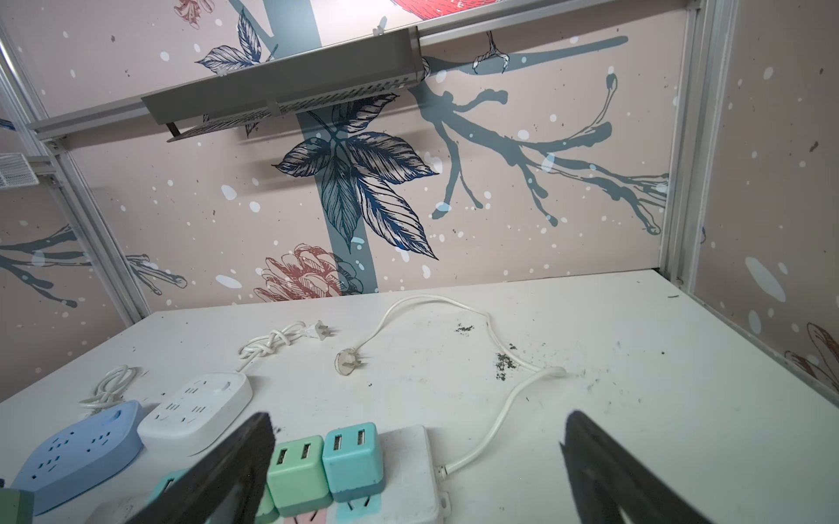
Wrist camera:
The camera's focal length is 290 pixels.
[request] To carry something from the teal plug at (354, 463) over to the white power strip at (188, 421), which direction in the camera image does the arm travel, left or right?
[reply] Left.
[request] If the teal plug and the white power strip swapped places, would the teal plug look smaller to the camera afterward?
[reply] Yes.
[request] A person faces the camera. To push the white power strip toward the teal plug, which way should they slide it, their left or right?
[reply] Left.
